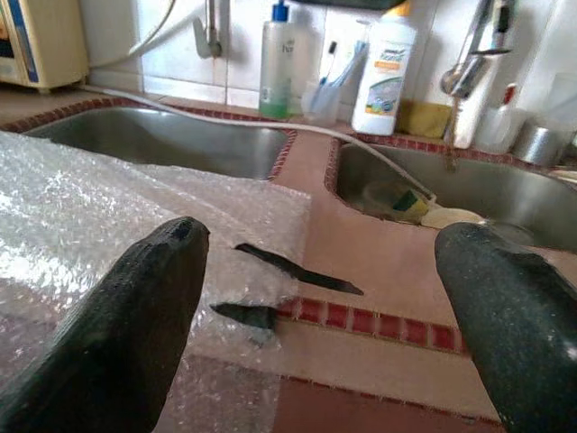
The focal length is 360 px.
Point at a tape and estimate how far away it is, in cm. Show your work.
Pixel: (297, 271)
Opposite edges: (236, 246), (356, 294)
Size in pixels = √((356 − 236)² + (294 − 246)²) = 129 px
Physical size ≈ 10.6 cm
Distance = focal length × physical size ÷ size in pixels = 360 × 10.6 ÷ 129 = 29.6 cm
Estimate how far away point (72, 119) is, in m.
0.66
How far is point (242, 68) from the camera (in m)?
0.75
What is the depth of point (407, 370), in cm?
26.9
